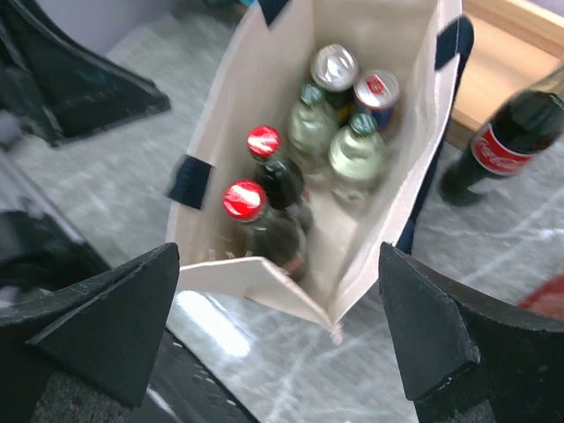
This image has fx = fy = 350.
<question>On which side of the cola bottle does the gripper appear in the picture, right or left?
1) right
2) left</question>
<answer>2)</answer>
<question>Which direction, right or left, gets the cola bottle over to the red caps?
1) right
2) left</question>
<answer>2)</answer>
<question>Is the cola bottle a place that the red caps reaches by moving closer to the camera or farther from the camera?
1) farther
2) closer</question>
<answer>1)</answer>
